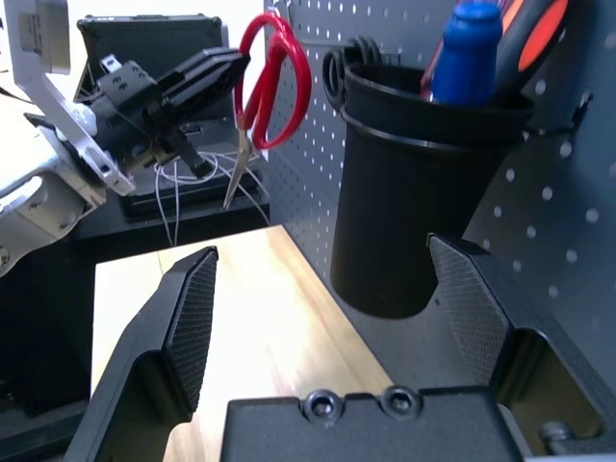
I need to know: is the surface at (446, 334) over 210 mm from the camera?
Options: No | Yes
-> Yes
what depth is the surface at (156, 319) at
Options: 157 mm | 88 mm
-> 88 mm
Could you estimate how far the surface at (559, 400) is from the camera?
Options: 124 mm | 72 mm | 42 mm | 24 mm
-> 72 mm
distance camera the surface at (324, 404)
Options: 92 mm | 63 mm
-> 63 mm
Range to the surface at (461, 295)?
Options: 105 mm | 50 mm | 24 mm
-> 105 mm
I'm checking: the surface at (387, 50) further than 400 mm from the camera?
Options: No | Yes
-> No
